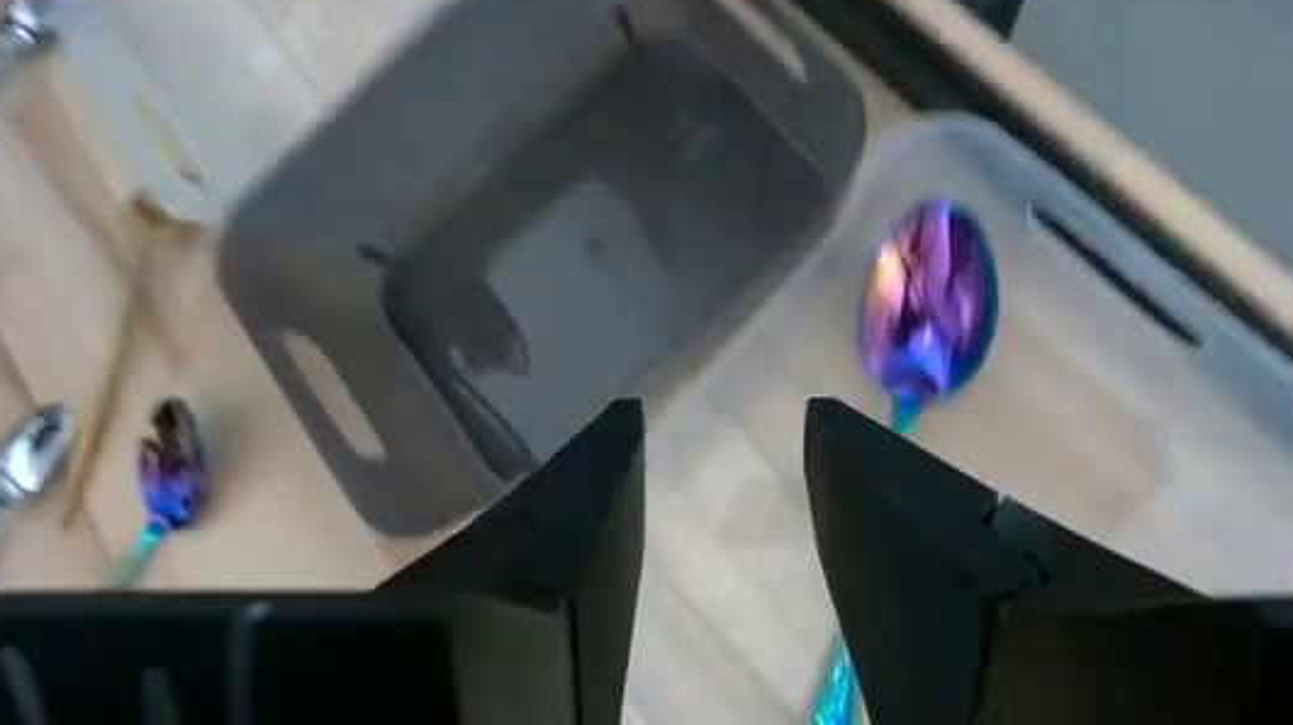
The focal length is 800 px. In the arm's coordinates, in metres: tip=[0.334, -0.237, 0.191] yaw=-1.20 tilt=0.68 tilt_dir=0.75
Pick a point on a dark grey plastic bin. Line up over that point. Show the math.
Dark grey plastic bin: at (546, 266)
Spot straight below the gripper: (839, 472)
Gap right in the image ≈ -0.113 m
Gap up in the image ≈ 0.084 m
Image right, in the arm's axes = (cos(yaw), sin(yaw)) = (cos(-1.20), sin(-1.20)) = (0.362, -0.932)
Image up, in the arm's axes = (-sin(yaw), cos(yaw)) = (0.932, 0.362)
Move = gap right × image right + gap up × image up = -0.113 × (0.362, -0.932) + 0.084 × (0.932, 0.362) = (0.037, 0.136) m
New position = tip + move = (0.334, -0.237) + (0.037, 0.136) = (0.371, -0.101) m
Distance to move = √(0.037² + 0.136²) = 0.141 m
Already lined up (within 0.02 m)? 0.141 ≥ 0.02, so no
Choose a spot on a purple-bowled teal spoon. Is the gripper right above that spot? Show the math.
Purple-bowled teal spoon: at (931, 307)
Spot straight below the gripper: (839, 472)
Gap right in the image ≈ 0.034 m
Gap up in the image ≈ 0.050 m
Image right, in the arm's axes = (cos(yaw), sin(yaw)) = (cos(-1.20), sin(-1.20)) = (0.362, -0.932)
Image up, in the arm's axes = (-sin(yaw), cos(yaw)) = (0.932, 0.362)
Move = gap right × image right + gap up × image up = 0.034 × (0.362, -0.932) + 0.050 × (0.932, 0.362) = (0.059, -0.014) m
New position = tip + move = (0.334, -0.237) + (0.059, -0.014) = (0.393, -0.251) m
Distance to move = √(0.059² + (-0.014)²) = 0.061 m
Lined up (within 0.02 m)? 0.061 ≥ 0.02, so no
